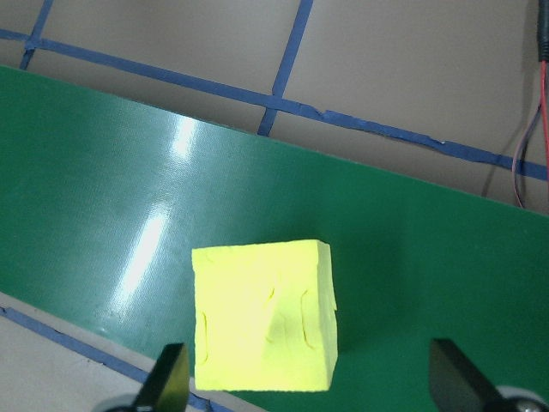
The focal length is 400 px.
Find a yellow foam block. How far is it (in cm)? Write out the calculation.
Location: (266, 336)
Opposite edges: (263, 244), (266, 390)
Size in pixels = √((266 - 263)² + (390 - 244)²) = 146 px
Real size ≈ 5.8 cm
Depth = focal length · real size / size in pixels = 400 · 5.8 / 146 = 15.9 cm
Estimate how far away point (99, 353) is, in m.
0.324
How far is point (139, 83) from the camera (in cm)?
34.0
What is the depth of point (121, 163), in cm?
25.7
